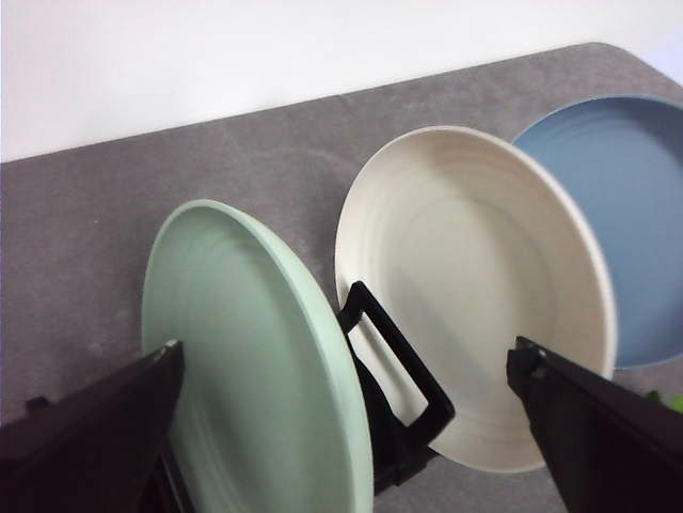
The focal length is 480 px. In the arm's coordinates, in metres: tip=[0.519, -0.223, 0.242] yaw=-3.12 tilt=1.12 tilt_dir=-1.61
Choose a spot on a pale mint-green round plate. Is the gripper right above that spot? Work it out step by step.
Pale mint-green round plate: pixel (271, 435)
Going straight down, the gripper lands at: (333, 425)
Offset right in the picture: about -0.022 m
Offset up in the picture: about 0.027 m, ignoring height (the point only appears below the landing spot because of the viewpoint)
Picture right, in the arm's axes = (cos(yaw), sin(yaw)) = (cos(-3.12), sin(-3.12)) = (-1.000, -0.022)
Picture up, in the arm's axes = (-sin(yaw), cos(yaw)) = (0.022, -1.000)
Move = offset right * picture right + offset up * picture up = -0.022 * (-1.000, -0.022) + 0.027 * (0.022, -1.000) = (0.023, -0.027) m
Goal = tip + move = (0.519, -0.223) + (0.023, -0.027) = (0.542, -0.250) m
Distance to move = sqrt(0.023^2 + (-0.027)^2) = 0.035 m
Lined up (within 0.02 m)? 0.035 >= 0.02, so no
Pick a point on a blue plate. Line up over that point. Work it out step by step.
Blue plate: pixel (613, 149)
Going straight down, the gripper lands at: (333, 425)
Offset right in the picture: about 0.215 m
Offset up in the picture: about 0.249 m
Picture right, in the arm's axes = (cos(yaw), sin(yaw)) = (cos(-3.12), sin(-3.12)) = (-1.000, -0.022)
Picture up, in the arm's axes = (-sin(yaw), cos(yaw)) = (0.022, -1.000)
Move = offset right * picture right + offset up * picture up = 0.215 * (-1.000, -0.022) + 0.249 * (0.022, -1.000) = (-0.210, -0.254) m
Goal = tip + move = (0.519, -0.223) + (-0.210, -0.254) = (0.309, -0.477) m
Distance to move = sqrt((-0.210)^2 + (-0.254)^2) = 0.330 m
Lined up before moving (within 0.02 m)? 0.330 >= 0.02, so no
